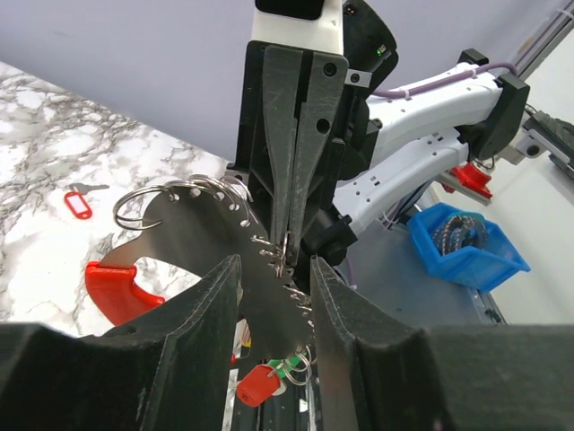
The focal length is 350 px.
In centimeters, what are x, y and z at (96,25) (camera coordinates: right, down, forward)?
(-34.7, -34.9, 62.5)

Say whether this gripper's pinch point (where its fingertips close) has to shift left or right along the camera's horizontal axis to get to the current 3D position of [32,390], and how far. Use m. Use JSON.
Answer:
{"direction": "left", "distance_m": 0.017}

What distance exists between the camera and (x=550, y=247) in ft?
6.34

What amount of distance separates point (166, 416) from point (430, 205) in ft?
3.74

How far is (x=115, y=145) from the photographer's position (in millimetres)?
611

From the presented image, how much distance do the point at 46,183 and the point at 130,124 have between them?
0.23 meters

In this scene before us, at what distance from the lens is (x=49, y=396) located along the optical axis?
0.113ft

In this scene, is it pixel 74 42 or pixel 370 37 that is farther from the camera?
pixel 74 42

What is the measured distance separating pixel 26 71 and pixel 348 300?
83.9 centimetres

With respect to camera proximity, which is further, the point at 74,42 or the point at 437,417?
the point at 74,42

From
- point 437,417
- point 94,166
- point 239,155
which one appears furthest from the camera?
point 94,166

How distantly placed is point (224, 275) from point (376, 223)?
772 mm

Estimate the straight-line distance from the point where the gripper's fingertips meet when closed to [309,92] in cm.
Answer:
10.8

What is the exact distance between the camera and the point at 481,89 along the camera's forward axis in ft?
1.31

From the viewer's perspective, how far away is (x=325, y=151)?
230 mm

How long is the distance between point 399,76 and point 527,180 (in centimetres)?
211.7

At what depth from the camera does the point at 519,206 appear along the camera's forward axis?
2259mm

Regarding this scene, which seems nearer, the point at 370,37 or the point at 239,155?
the point at 239,155

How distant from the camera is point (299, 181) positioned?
19.0 cm

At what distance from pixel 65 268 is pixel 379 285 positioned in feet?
1.72

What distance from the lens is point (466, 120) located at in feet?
1.40

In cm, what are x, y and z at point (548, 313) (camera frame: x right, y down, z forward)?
(132.1, 47.9, 177.2)

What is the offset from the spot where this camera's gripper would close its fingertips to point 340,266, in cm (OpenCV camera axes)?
(10.3, 6.9, 51.8)

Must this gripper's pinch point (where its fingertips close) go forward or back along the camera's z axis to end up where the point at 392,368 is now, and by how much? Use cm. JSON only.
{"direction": "back", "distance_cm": 11.1}

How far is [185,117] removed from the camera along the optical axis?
73.1 centimetres

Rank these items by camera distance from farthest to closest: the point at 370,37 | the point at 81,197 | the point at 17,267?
the point at 81,197 > the point at 17,267 > the point at 370,37

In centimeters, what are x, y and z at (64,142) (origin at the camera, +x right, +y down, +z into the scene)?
(-36.2, -12.4, 55.8)
